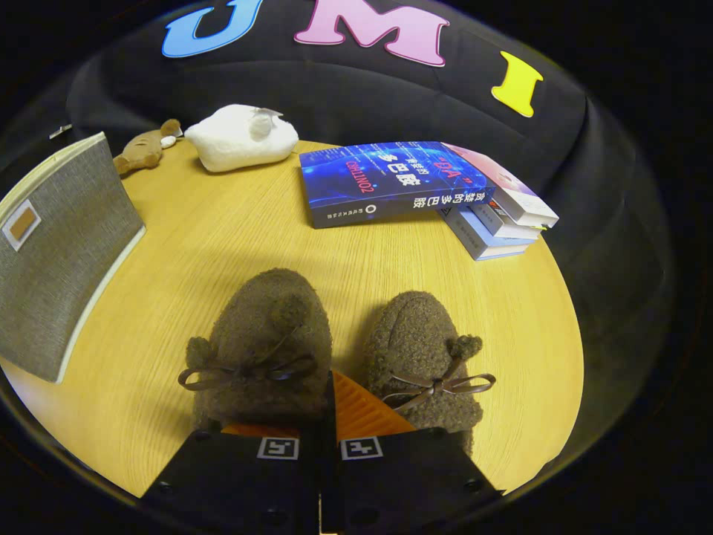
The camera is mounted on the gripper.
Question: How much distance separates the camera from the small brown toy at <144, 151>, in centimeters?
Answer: It's about 30.1 cm away.

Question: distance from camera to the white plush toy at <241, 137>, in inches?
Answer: Roughly 11.5 in.

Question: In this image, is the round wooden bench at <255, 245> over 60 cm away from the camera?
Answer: No.

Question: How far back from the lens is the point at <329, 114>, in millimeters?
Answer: That's 498 mm.

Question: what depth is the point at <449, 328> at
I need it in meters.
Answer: The depth is 0.174 m.

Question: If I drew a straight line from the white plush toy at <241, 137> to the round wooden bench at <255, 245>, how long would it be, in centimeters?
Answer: About 21.0 cm apart.

